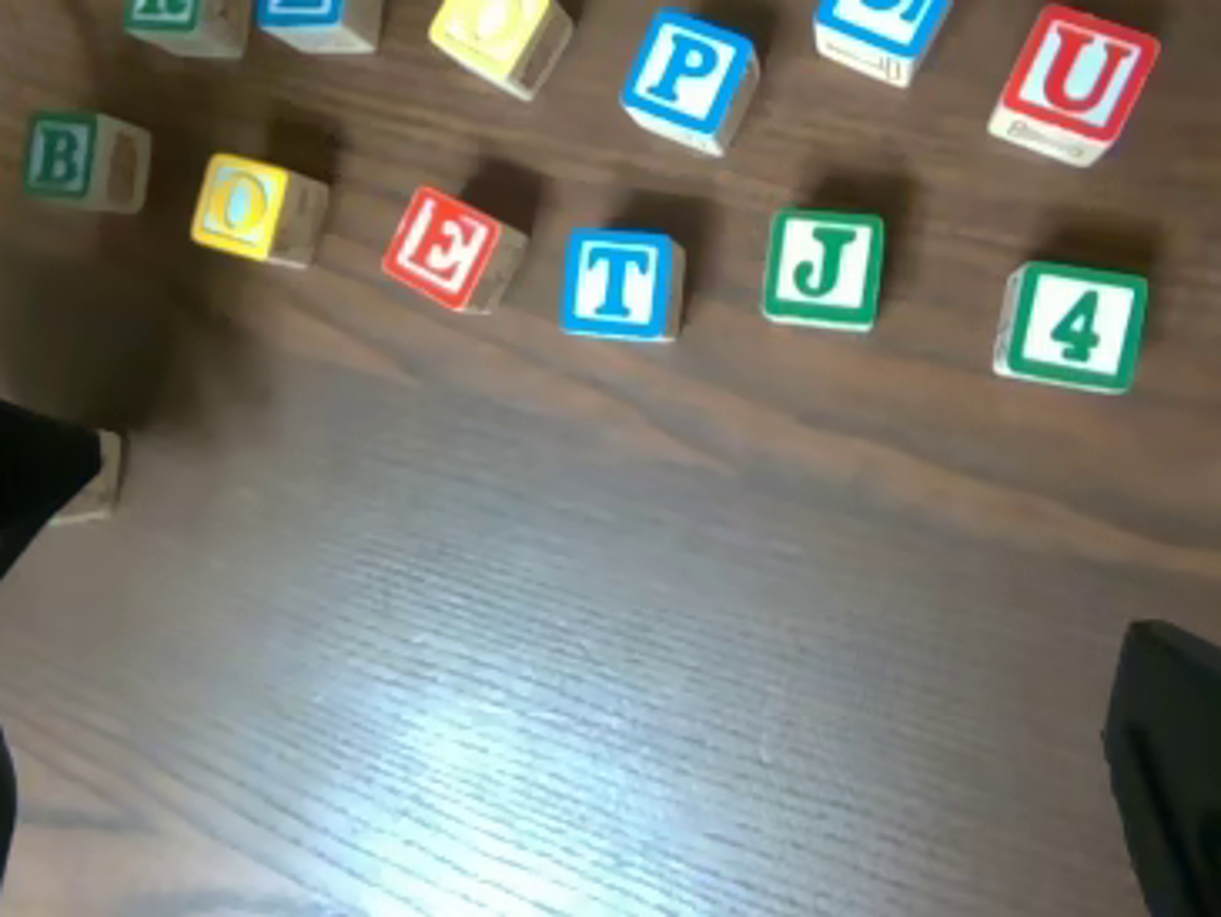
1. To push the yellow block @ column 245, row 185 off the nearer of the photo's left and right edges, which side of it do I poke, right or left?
Right.
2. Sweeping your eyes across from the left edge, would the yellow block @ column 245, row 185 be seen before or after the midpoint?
Before.
